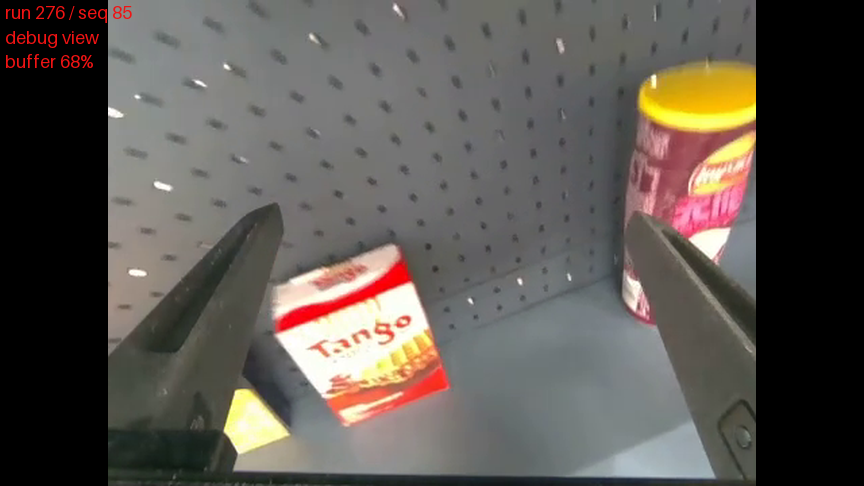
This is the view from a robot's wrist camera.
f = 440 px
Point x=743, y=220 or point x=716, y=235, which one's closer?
It's point x=716, y=235.
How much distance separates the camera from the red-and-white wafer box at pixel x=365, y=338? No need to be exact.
It's about 32 centimeters away.
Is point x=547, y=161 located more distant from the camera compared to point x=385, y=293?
Yes
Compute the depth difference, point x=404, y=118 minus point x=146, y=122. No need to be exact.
About 5 centimeters further away.
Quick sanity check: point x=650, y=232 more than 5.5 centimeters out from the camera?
Yes
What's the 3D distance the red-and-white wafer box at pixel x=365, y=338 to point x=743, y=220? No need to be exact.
About 42 centimeters.
